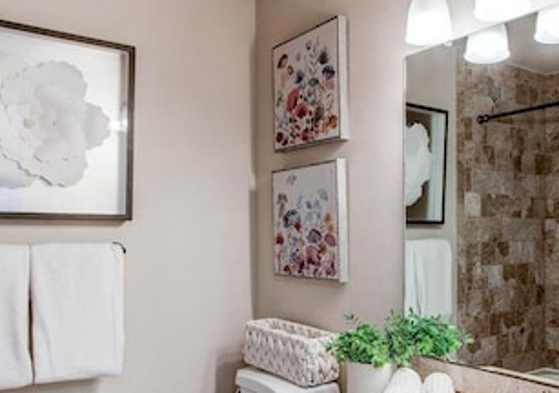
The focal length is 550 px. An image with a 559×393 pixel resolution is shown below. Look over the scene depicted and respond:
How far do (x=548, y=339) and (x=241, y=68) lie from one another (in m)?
1.63

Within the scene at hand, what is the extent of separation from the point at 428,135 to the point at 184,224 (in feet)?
3.37

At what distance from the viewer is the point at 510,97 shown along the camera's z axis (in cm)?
136

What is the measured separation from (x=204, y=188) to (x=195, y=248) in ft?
0.79

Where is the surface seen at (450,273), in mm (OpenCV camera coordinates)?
(475, 215, 1458)

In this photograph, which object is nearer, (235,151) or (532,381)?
(532,381)

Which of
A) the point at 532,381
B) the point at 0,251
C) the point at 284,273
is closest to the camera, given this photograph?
the point at 532,381

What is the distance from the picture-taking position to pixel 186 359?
209 centimetres

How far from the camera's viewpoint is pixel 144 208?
2.07 metres

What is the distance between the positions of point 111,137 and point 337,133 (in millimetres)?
782

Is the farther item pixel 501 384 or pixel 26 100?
pixel 26 100

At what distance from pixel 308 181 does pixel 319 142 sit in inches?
5.5

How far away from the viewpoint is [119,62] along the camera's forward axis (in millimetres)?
2047

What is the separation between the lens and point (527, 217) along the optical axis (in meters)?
1.30

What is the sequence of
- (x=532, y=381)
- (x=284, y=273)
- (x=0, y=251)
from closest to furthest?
(x=532, y=381), (x=0, y=251), (x=284, y=273)

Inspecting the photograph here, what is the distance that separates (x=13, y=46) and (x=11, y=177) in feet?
1.35

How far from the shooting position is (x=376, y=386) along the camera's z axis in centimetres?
143

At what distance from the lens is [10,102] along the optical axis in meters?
1.84

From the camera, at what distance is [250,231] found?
231 centimetres

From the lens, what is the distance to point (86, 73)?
6.51 ft

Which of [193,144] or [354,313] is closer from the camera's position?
[354,313]

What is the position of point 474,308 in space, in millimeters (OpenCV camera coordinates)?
(518, 297, 1380)

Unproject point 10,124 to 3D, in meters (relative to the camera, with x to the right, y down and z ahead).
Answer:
(-0.83, -0.21, 1.83)
